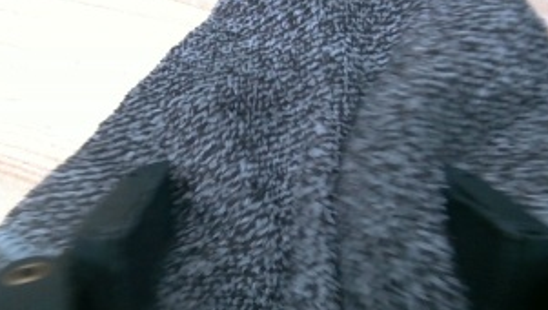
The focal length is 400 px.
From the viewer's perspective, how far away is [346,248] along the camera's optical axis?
7.9 centimetres

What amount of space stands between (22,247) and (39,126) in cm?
5.4

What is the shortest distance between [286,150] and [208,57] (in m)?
0.031

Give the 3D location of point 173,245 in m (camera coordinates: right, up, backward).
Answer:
(-0.021, -0.019, -0.081)

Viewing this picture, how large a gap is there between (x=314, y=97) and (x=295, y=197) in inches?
0.96

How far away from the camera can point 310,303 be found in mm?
74

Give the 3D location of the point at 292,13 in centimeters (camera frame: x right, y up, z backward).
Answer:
(0.5, 3.6, -10.2)

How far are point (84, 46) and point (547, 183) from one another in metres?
0.138

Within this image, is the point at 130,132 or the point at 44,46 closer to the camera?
the point at 130,132

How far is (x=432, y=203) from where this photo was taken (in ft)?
0.270

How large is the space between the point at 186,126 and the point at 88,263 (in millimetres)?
38

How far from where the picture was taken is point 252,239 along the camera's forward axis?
3.17 inches

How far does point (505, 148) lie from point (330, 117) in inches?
1.61

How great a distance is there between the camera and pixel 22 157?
115 millimetres

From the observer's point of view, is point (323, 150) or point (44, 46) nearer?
point (323, 150)

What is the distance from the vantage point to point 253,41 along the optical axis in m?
0.099

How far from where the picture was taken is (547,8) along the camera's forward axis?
5.94 inches

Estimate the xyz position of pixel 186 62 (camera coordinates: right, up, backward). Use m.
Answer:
(-0.022, 0.023, -0.098)

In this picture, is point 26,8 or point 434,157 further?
point 26,8

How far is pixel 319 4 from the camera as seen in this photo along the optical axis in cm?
10.2

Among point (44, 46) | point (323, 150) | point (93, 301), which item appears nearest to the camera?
point (93, 301)

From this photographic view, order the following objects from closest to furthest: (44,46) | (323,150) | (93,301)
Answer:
(93,301)
(323,150)
(44,46)

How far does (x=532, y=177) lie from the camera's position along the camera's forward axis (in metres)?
0.088
